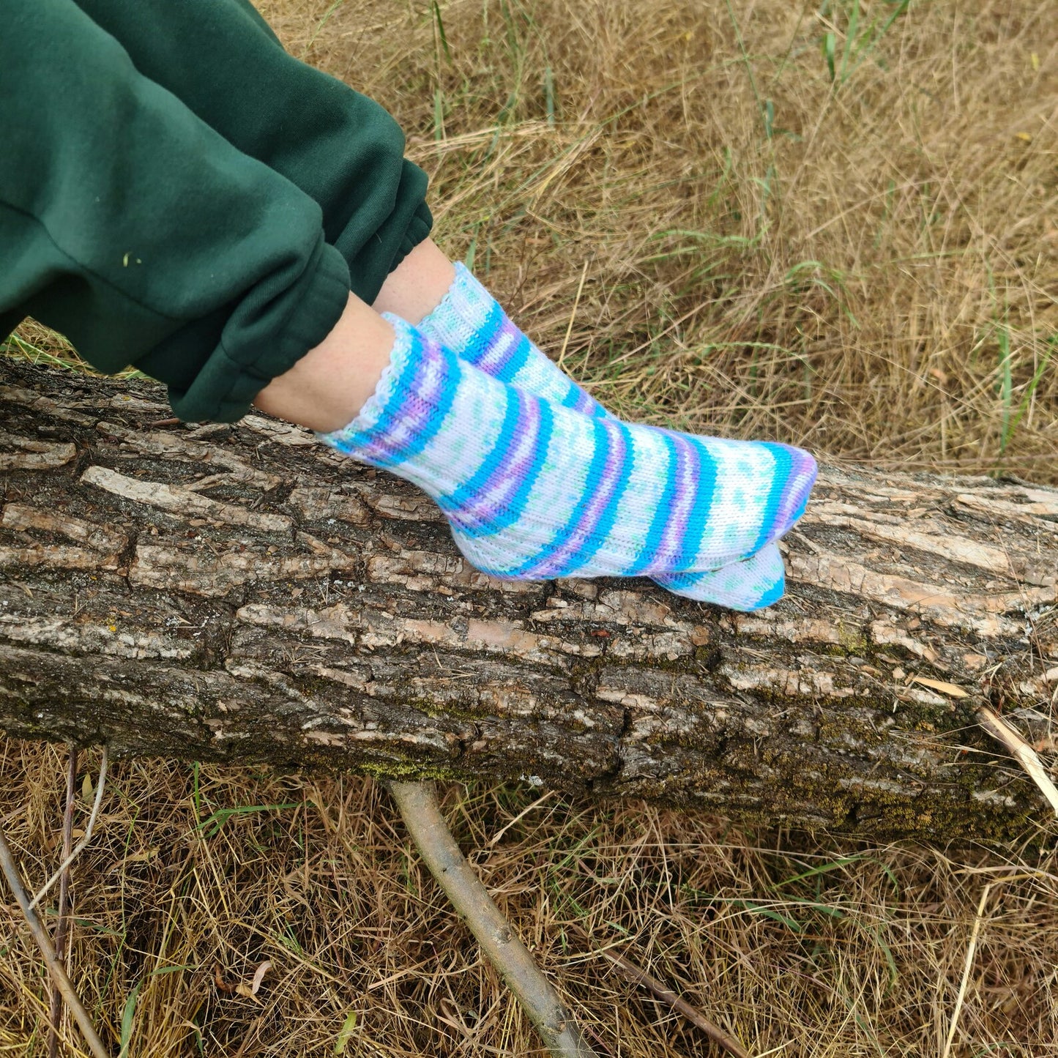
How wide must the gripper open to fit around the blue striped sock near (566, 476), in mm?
Close to 97 millimetres.
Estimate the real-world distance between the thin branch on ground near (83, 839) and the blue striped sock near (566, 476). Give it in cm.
About 38 centimetres, straight-line.
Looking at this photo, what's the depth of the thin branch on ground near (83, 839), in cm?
The camera is 77 centimetres from the thin branch on ground near (83, 839).
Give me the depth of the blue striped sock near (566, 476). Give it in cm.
That's 71 centimetres.
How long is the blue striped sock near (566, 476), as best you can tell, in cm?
around 28 centimetres
